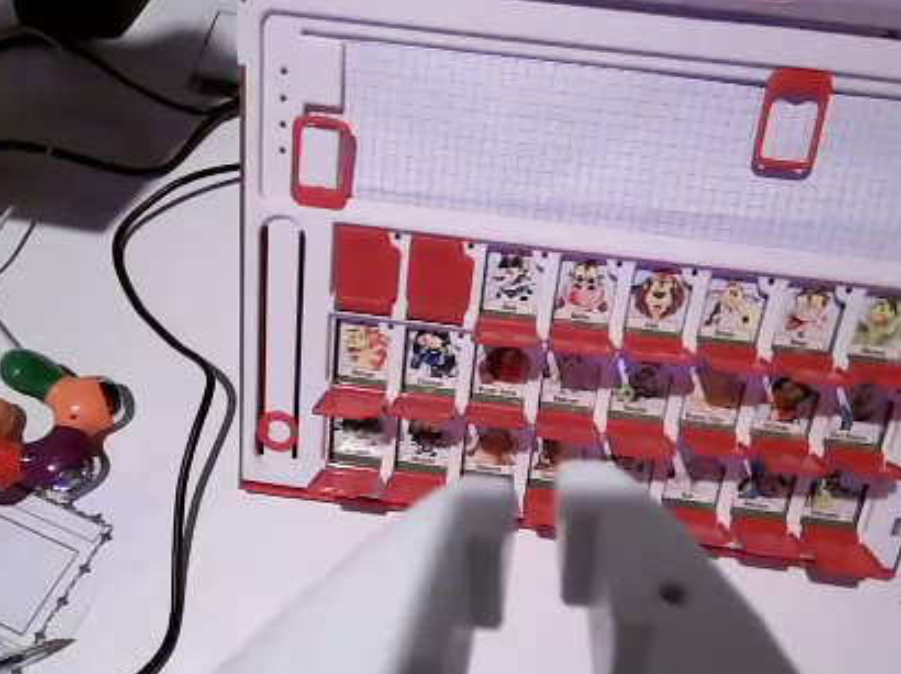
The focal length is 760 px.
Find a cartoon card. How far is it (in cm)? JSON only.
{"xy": [809, 321], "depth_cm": 31.6}
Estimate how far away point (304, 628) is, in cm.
7.4
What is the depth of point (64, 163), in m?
0.453
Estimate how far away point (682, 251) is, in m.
0.310
